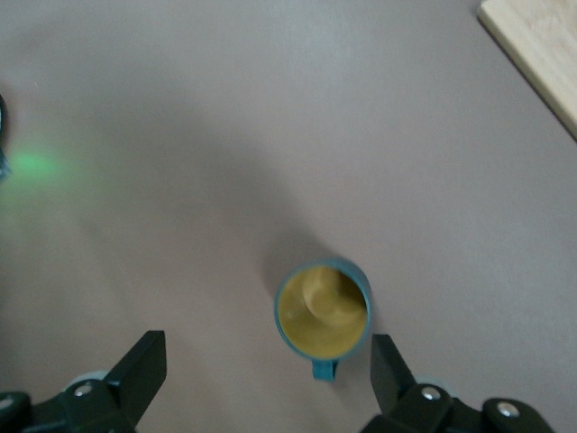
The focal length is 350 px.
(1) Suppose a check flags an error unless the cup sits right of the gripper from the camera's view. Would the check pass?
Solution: Yes
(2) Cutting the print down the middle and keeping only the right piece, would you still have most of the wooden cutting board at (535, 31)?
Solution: Yes
